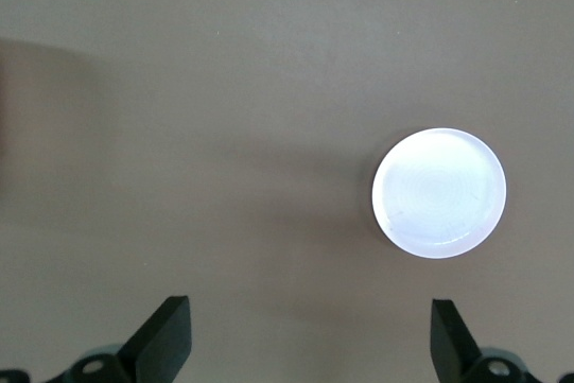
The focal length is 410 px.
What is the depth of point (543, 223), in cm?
59.2
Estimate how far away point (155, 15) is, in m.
0.545
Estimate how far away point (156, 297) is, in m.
0.607
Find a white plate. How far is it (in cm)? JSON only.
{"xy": [439, 187], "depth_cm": 58.0}
